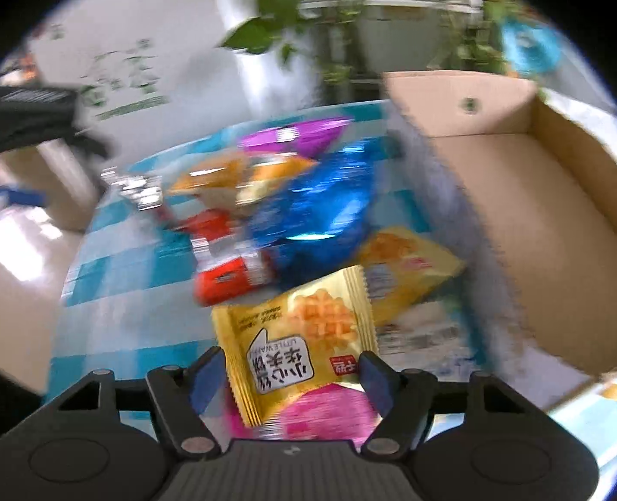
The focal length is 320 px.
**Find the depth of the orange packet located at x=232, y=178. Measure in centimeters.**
22.1

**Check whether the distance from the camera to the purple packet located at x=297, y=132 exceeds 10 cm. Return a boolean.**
True

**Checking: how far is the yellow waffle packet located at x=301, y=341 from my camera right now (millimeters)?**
129

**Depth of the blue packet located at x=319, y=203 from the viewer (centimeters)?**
17.5

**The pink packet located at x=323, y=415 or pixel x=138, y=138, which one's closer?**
pink packet located at x=323, y=415

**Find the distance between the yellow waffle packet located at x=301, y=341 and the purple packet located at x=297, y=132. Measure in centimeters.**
19.3

